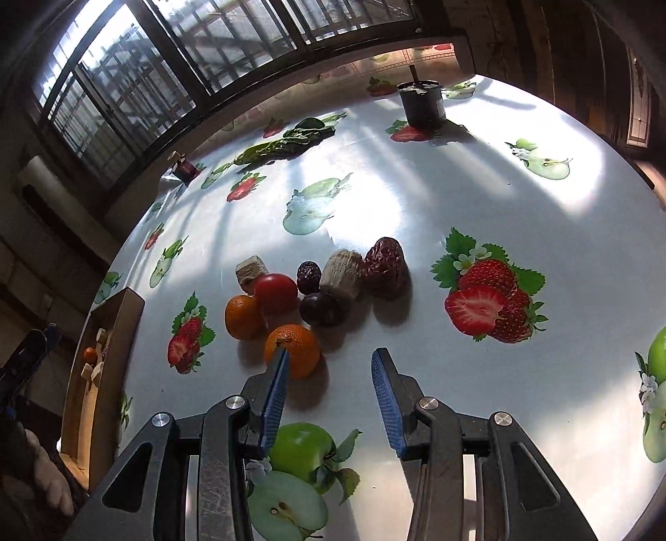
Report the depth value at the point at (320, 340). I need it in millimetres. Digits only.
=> 169
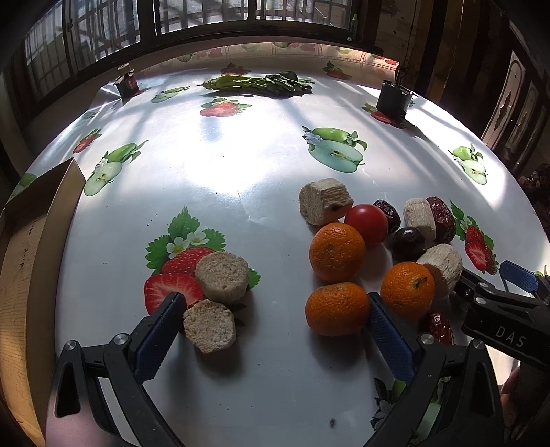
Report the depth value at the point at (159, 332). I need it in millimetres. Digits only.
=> 76
